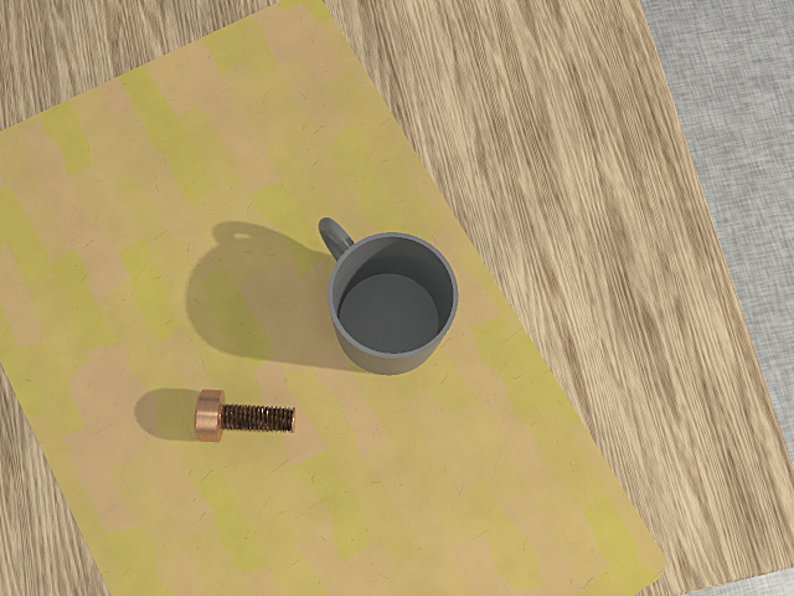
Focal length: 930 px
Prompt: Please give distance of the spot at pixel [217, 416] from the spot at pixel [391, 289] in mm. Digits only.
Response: 165

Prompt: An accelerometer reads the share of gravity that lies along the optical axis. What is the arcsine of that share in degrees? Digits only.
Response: 74

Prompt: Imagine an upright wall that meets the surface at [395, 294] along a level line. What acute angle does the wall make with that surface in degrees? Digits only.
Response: 90

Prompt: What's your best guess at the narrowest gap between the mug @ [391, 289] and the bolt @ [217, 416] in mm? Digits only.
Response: 55

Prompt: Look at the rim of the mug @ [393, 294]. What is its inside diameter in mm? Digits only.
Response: 84

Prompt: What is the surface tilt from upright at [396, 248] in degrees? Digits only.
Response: 2

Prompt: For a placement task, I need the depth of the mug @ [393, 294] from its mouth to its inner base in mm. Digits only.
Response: 78

